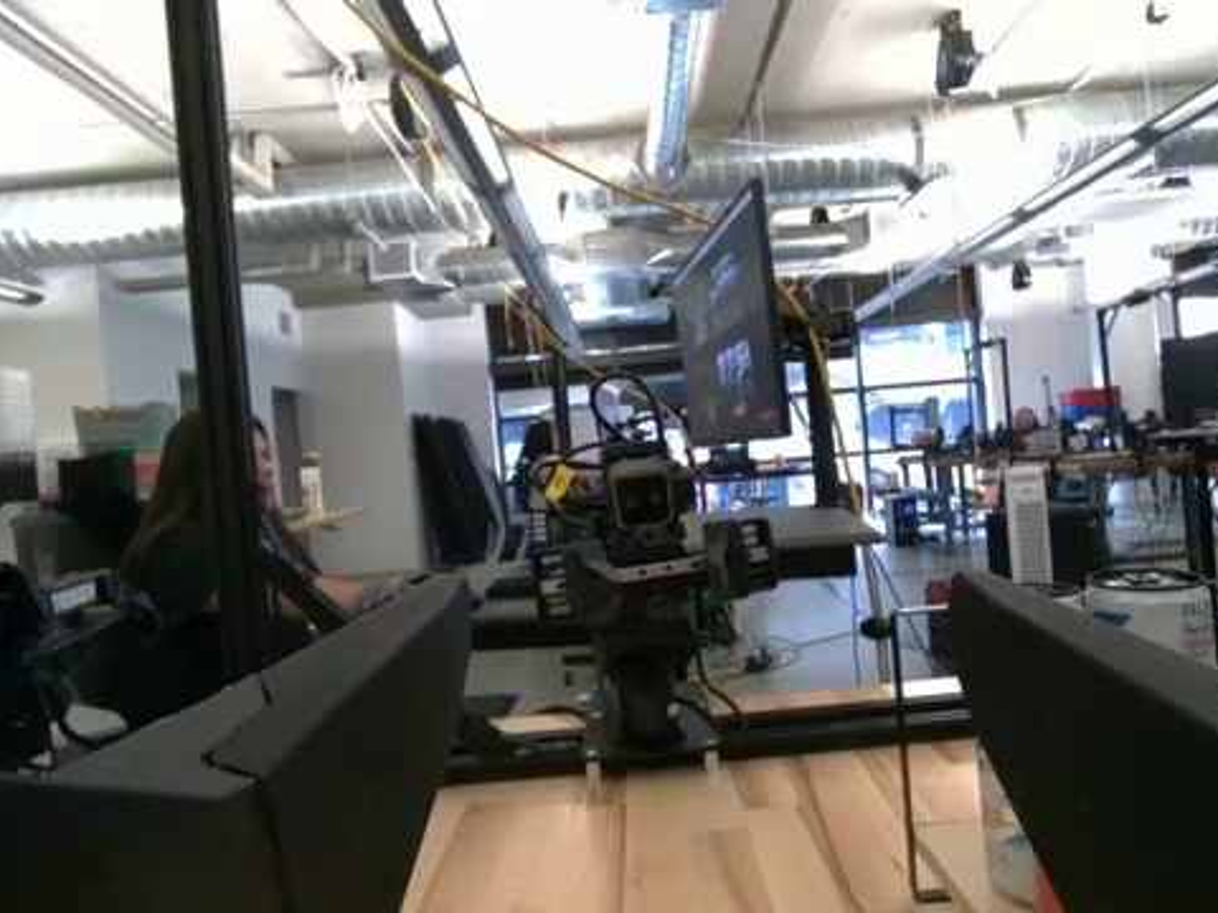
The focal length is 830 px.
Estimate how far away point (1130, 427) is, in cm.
389.6
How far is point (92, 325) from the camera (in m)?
4.26
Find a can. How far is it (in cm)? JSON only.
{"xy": [1150, 599], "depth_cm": 41.9}
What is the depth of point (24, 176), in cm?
375.5
